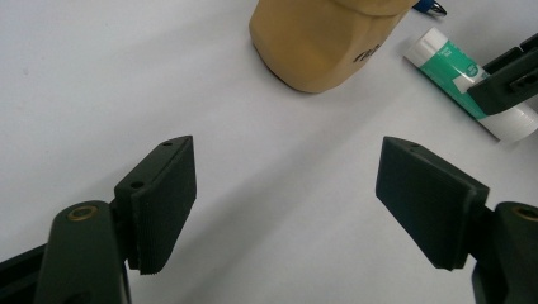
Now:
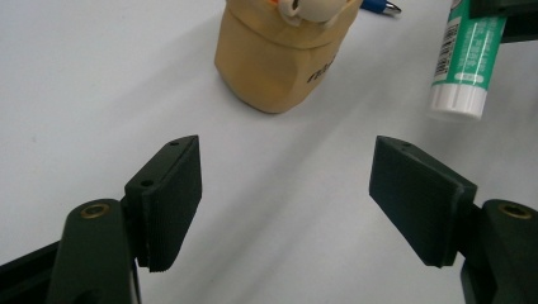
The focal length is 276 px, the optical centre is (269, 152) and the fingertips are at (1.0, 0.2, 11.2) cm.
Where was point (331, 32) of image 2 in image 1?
[401, 2]
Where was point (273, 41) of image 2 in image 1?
[334, 0]
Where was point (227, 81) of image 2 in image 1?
[259, 49]
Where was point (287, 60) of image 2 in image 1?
[343, 25]
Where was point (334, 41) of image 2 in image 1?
[398, 15]
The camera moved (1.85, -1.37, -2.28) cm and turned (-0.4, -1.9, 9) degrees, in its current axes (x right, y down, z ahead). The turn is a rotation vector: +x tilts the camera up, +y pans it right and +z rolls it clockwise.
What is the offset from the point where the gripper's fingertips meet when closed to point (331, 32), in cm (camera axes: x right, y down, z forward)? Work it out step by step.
In image 1: (401, 2)
Lens distortion: small
With the camera's turn undone = (401, 2) rotated by (0.4, 1.9, -9) degrees = (387, -23)
Shift in x = 387 - 331 = 56 px
Pixels from centre = 387 - 269 = 118 px
Depth = (focal length * move right - pixels from centre * move ahead) / shift = (276 * 1.85 - 118 * (-2.28)) / 56 = (510.6 - (-269.04)) / 56 = 779.64 / 56 = 13.9 cm
Right of the camera = (x - centre x) * depth / focal length = (331 - 269) * 13.9 / 276 = 3.1 cm
Down from the camera = (y - centre y) * depth / focal length = (32 - 152) * 13.9 / 276 = -6.0 cm
Offset = (right, down, depth) - fingertips = (3.1, -6.0, 13.9) - (1.0, 0.2, 11.2) = (2.1, -6.2, 2.7) cm
If I closed now, would that point be between the fingertips? no
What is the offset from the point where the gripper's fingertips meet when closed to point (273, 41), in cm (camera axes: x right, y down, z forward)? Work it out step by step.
In image 1: (334, 0)
Lens distortion: small
With the camera's turn undone = (334, 0) rotated by (0.4, 1.9, -9) degrees = (319, -13)
Shift in y = -13 - 41 = -54 px
Pixels from centre = -13 - 152 = -165 px
Depth = (focal length * move down - pixels from centre * move ahead) / shift = (276 * (-1.37) - (-165) * (-2.28)) / (-54) = (-378.12 - 376.2) / (-54) = -754.32 / (-54) = 14.0 cm
Right of the camera = (x - centre x) * depth / focal length = (273 - 269) * 14.0 / 276 = 0.2 cm
Down from the camera = (y - centre y) * depth / focal length = (41 - 152) * 14.0 / 276 = -5.6 cm
Offset = (right, down, depth) - fingertips = (0.2, -5.6, 14.0) - (1.0, 0.2, 11.2) = (-0.8, -5.8, 2.8) cm
If I closed now, would that point be between the fingertips? no
